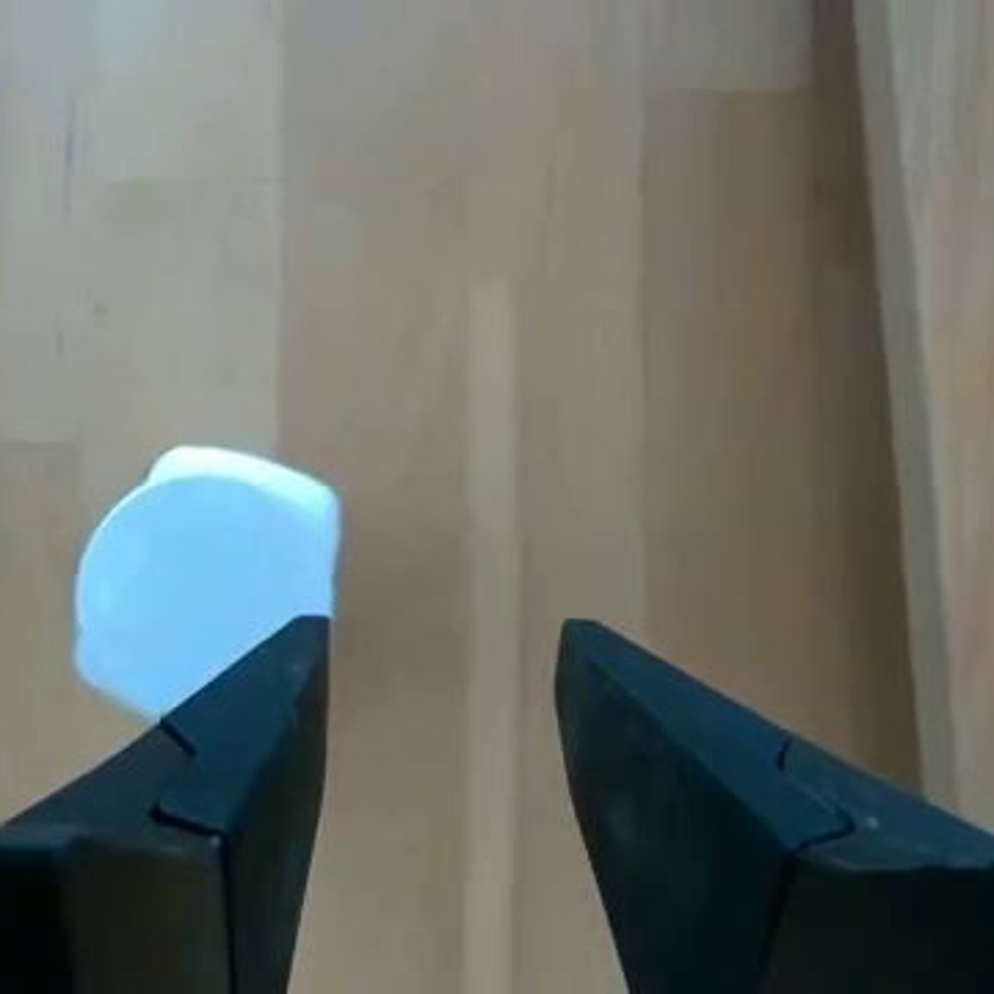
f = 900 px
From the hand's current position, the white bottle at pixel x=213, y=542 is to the left.
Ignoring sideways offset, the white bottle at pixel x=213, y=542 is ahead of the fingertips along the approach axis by 1.2 in.
